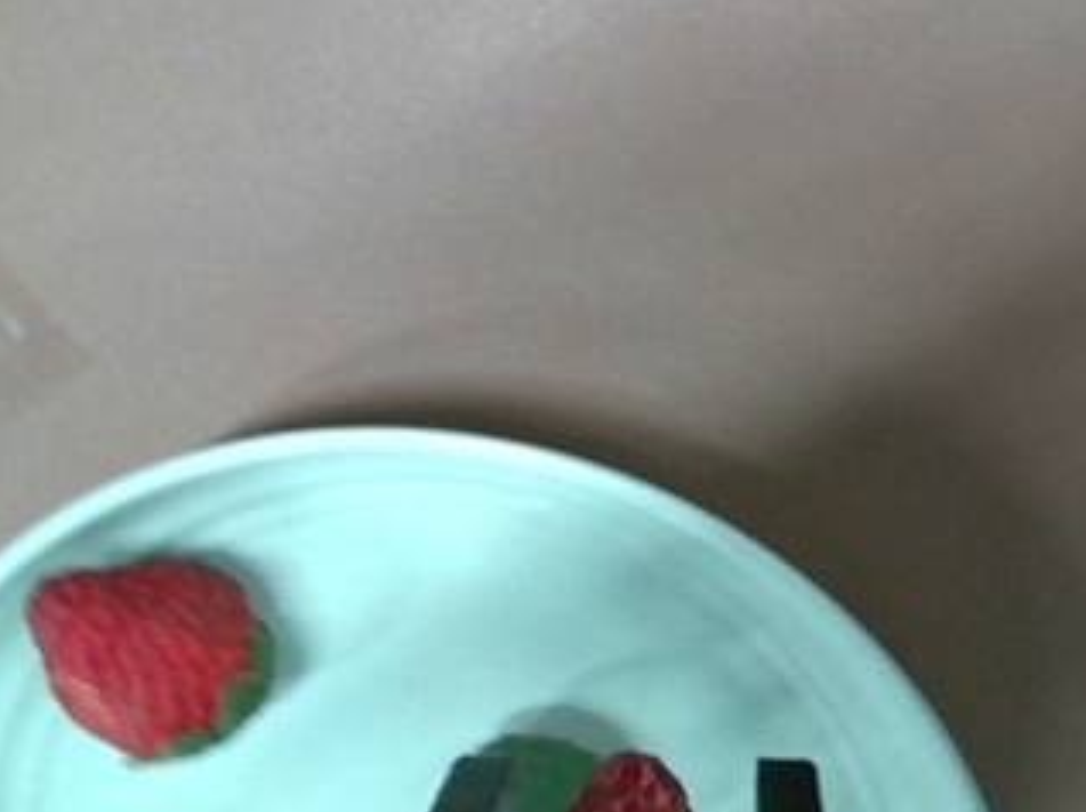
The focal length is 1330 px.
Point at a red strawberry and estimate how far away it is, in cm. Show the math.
Location: (159, 645)
Opposite edges: (128, 566), (189, 748)
Size in the image = √((189 - 128)² + (748 - 566)²) = 192 px
Real size ≈ 3.0 cm
Distance = focal length · real size / size in the image = 1330 · 3.0 / 192 = 20.8 cm
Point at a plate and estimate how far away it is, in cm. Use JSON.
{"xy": [464, 591], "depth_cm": 22.4}
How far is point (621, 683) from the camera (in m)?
0.226
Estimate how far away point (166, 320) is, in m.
0.220
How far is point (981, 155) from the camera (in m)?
0.205
